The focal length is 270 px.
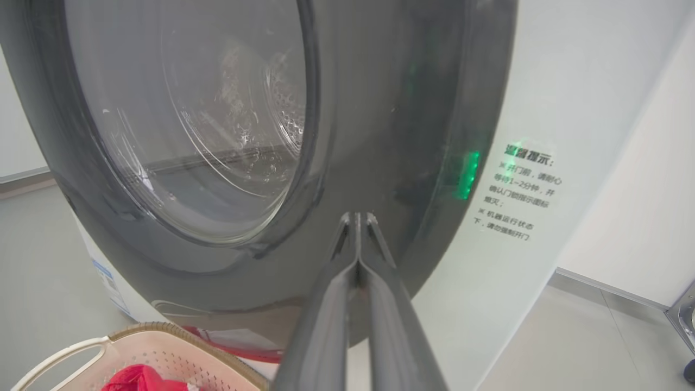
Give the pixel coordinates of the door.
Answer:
[380, 109]

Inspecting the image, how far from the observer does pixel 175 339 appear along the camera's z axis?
33.6cm

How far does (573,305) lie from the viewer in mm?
703

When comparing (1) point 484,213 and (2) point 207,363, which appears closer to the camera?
(1) point 484,213

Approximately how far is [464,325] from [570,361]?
1.885 ft

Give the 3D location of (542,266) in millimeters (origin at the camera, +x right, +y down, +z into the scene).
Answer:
(116, 30, 153)

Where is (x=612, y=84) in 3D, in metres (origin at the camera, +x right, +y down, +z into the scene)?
(0.121, -0.059, 0.112)

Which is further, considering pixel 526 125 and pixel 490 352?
pixel 490 352

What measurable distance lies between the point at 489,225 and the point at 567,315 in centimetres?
75.2

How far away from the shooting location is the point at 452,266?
0.175 meters

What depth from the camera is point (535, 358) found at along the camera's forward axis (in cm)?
54.2

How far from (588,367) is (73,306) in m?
1.065

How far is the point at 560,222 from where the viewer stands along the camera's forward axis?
142 mm

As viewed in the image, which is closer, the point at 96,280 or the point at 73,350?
the point at 73,350

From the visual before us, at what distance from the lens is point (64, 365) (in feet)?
1.318

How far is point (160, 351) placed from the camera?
1.109ft

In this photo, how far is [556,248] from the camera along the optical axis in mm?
147
